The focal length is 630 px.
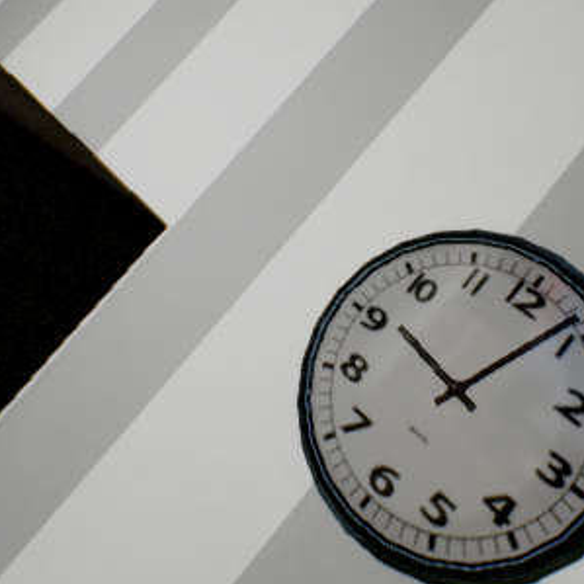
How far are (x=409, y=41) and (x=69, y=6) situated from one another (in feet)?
4.07

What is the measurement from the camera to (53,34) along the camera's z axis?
2002mm

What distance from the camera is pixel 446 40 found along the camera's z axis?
1.37m

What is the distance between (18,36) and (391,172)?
1499 mm

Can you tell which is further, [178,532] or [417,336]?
[178,532]

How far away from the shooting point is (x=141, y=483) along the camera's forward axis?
1346 millimetres

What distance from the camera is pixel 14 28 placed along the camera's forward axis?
211cm

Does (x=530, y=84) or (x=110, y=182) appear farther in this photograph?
(x=110, y=182)

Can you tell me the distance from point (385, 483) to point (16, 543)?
2.69 feet

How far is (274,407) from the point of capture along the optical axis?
4.18 feet

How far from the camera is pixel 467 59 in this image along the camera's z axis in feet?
4.36

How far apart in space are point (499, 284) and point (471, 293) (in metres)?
0.05

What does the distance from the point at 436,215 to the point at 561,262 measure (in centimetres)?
28

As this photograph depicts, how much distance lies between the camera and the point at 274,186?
1.44 metres

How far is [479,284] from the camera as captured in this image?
111cm

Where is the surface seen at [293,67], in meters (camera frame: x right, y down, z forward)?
(0.01, -0.58, 1.53)

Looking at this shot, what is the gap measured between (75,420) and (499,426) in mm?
916

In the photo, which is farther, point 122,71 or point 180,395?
point 122,71

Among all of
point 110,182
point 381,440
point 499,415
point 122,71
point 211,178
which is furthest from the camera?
point 122,71

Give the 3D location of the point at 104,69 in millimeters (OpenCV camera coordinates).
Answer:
(-558, -674, 1836)

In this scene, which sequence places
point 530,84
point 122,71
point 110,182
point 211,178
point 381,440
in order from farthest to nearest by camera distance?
point 122,71
point 211,178
point 110,182
point 530,84
point 381,440

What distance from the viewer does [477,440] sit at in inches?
40.9

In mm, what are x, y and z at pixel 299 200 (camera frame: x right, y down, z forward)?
(21, -214, 1399)
